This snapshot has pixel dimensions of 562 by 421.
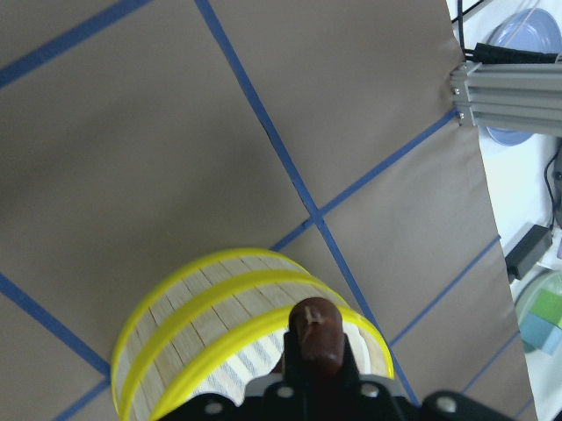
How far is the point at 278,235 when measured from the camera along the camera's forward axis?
0.402 metres

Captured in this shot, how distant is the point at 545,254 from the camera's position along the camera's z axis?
2.649ft

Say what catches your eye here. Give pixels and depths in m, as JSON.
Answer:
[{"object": "bun", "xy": [318, 337], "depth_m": 0.141}]

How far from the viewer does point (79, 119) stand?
28.8cm

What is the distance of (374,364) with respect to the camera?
351mm

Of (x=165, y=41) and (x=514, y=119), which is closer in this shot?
(x=165, y=41)

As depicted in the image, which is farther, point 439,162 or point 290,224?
point 439,162

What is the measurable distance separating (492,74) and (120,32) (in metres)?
0.353

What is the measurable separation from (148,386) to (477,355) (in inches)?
22.59

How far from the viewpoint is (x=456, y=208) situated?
1.718 ft

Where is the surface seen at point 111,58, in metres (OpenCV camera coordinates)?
(-0.122, -0.108, 0.287)

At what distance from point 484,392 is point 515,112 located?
53.2 cm

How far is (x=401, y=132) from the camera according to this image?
44.1 cm

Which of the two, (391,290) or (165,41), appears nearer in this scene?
(165,41)

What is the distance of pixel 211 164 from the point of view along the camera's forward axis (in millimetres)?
346

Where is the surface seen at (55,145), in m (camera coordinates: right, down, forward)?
(-0.162, -0.046, 0.286)

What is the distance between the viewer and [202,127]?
334 millimetres

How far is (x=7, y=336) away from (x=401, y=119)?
1.339ft
